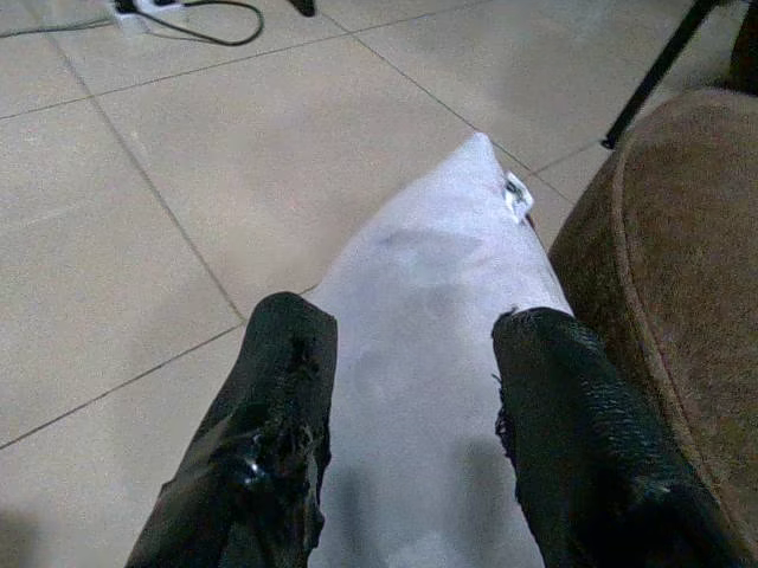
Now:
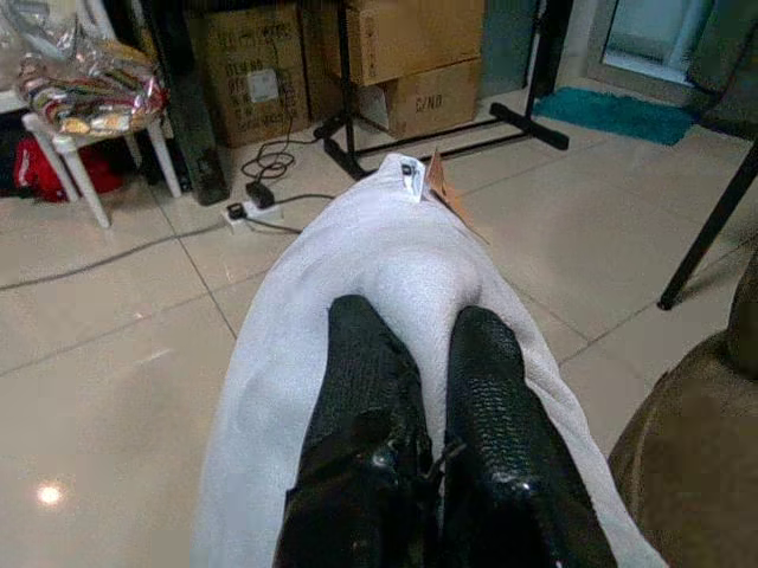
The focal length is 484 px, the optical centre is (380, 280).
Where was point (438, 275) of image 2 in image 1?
moved
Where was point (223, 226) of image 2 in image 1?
[108, 22]
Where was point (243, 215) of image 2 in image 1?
[133, 9]
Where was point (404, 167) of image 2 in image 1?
moved
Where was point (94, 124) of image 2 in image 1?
out of view
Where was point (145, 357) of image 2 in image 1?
[2, 161]
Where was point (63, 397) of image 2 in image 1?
out of view
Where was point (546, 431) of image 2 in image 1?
on the gripper
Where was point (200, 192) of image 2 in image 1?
out of view
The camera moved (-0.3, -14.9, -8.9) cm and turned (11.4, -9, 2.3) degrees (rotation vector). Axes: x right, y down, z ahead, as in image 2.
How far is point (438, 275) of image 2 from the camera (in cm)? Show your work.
In image 1: it moved, so can't triangulate
Depth ≈ 8.3 cm
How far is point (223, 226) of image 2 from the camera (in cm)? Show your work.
In image 1: (108, 22)
Lens distortion: small
With the camera's turn undone = (108, 22) rotated by (-11.4, 9, -2.3) degrees = (210, 156)
Parallax in y = 156 − 226 = -70 px
Pixels from centre = 156 − 280 = -124 px
Depth = (focal length × move down − pixels from centre × move ahead) / parallax = (484 × (-14.9) − (-124) × (-8.9)) / (-70) = (-7211.6 − 1103.6) / (-70) = -8315.2 / (-70) = 118.8 cm
